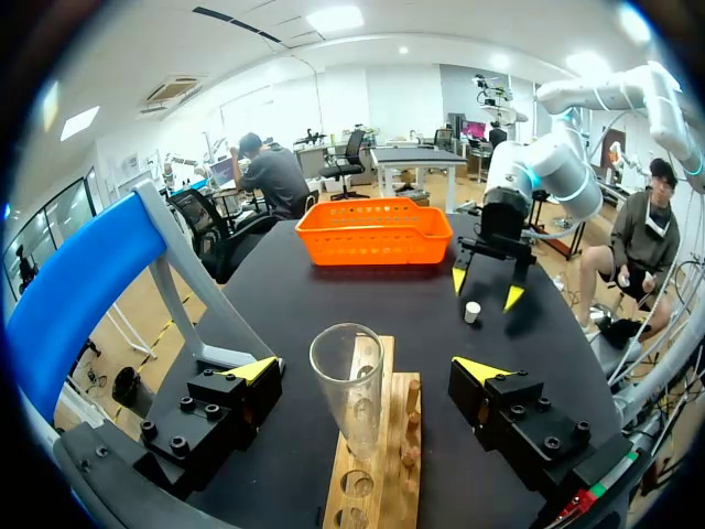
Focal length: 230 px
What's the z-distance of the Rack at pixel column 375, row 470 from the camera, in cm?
~17cm

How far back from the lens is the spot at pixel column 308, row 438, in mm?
~208mm

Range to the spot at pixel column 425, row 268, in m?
~0.44m

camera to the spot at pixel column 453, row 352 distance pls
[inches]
~11in

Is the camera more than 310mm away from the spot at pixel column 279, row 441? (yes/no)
no

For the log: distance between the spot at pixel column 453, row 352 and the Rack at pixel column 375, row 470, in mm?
~181mm

